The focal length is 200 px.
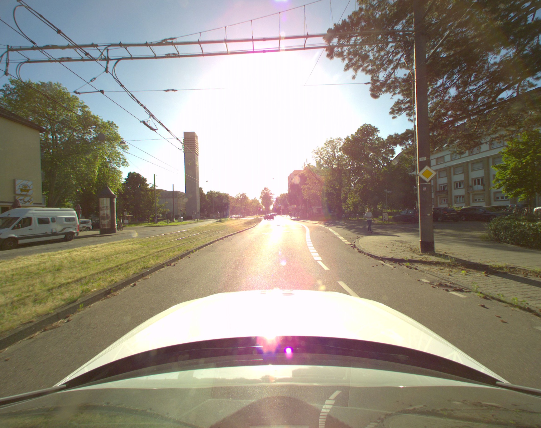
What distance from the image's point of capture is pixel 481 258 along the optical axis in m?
5.82

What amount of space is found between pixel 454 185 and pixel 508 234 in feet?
162

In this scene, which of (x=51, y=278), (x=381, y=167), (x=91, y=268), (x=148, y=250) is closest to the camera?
(x=51, y=278)

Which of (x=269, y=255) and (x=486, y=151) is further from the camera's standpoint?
(x=486, y=151)

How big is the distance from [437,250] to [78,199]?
222 feet

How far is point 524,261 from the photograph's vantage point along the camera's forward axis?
206 inches

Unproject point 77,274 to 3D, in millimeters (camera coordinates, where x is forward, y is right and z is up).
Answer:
(4996, -4850, -1488)

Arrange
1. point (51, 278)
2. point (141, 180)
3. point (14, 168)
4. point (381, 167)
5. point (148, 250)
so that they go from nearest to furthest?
point (51, 278) → point (148, 250) → point (14, 168) → point (381, 167) → point (141, 180)

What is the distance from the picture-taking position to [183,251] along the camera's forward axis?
313 inches

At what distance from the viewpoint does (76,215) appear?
1822 centimetres

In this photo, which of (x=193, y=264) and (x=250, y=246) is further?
(x=250, y=246)

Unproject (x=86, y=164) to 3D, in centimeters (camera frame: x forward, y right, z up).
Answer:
(2996, -2774, 698)

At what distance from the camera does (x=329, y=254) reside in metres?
7.53

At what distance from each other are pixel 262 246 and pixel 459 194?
175 ft

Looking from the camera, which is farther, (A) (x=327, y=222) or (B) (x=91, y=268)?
(A) (x=327, y=222)

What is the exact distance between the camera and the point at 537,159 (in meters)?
21.3

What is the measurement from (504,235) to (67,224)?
2779 cm

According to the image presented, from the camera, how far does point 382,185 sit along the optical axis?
3101 cm

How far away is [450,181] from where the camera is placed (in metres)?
45.2

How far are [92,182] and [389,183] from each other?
51126mm

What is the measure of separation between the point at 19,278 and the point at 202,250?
500cm

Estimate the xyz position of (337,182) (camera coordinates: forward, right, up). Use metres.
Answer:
(32.86, 10.30, 4.83)

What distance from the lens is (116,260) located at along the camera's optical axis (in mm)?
6576
